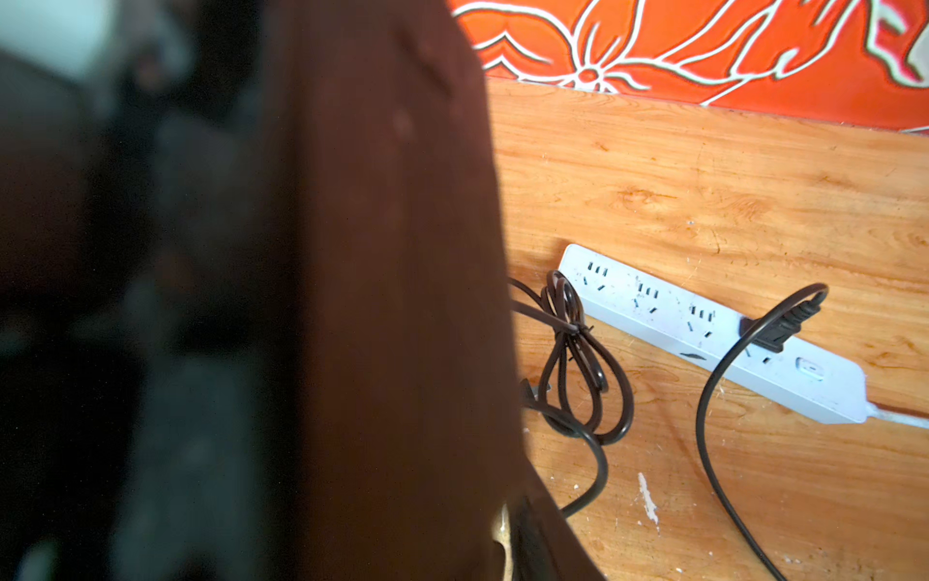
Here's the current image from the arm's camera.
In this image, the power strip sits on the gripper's right.
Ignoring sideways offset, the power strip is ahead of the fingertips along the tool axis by 12.5cm.
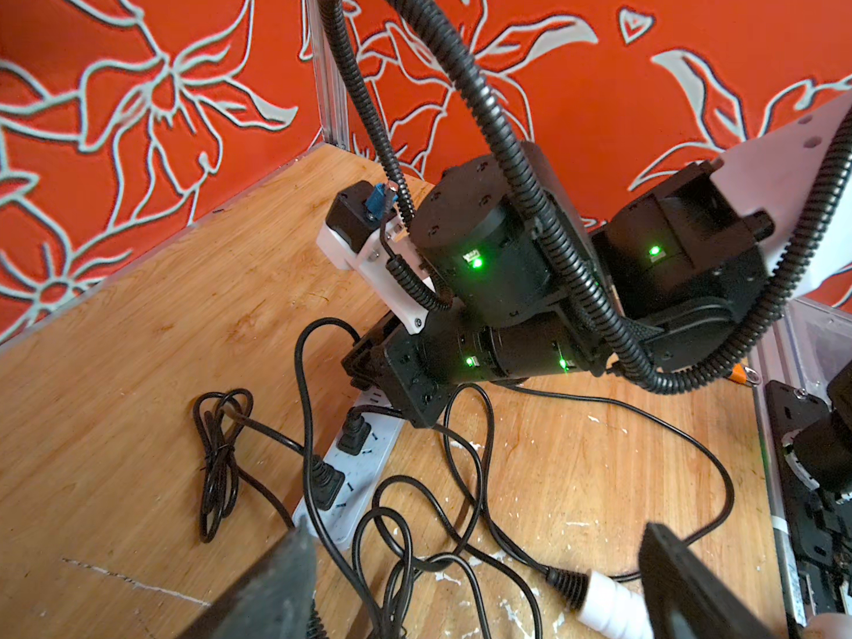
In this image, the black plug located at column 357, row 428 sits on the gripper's left.
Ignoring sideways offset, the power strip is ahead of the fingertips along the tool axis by 17.0cm.
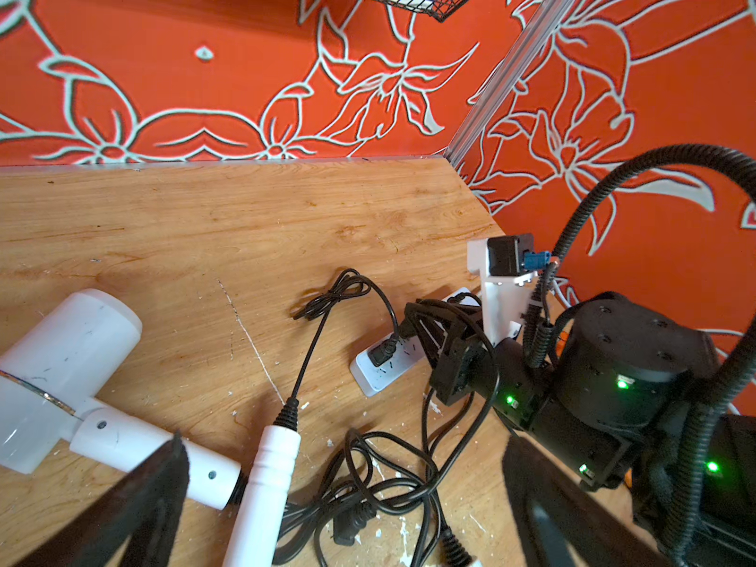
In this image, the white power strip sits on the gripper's right.
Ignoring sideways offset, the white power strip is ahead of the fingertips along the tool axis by 20.7cm.
